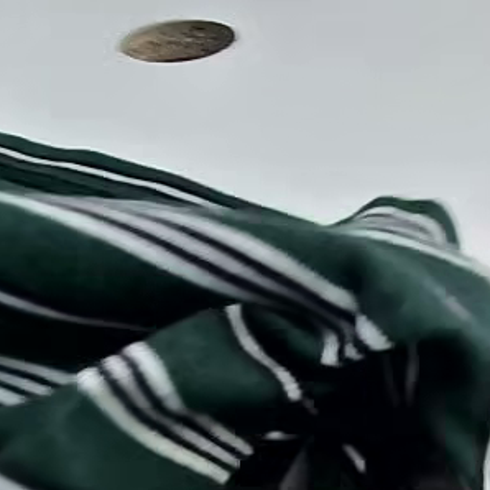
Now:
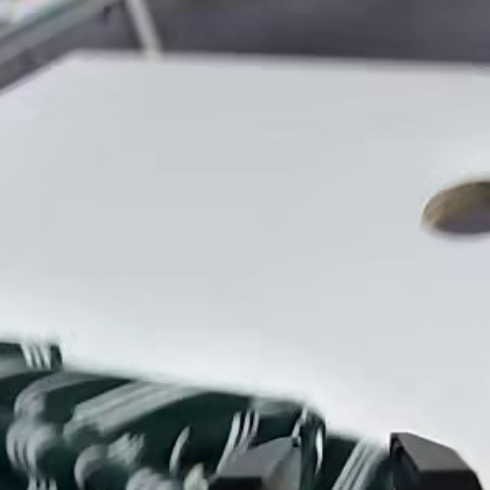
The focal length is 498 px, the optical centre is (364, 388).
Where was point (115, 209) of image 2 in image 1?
out of view
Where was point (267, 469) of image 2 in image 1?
on the gripper
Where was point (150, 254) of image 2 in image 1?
out of view
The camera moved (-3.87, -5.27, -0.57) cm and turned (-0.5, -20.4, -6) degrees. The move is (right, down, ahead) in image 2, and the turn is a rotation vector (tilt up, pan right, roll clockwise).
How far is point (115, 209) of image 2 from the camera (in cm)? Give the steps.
Match in image 1: out of view, so can't triangulate
Depth by eye ~ 36.1 cm
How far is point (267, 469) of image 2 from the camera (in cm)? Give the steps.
Match in image 1: it moves with the camera, so can't triangulate
Depth by eye ~ 8.0 cm
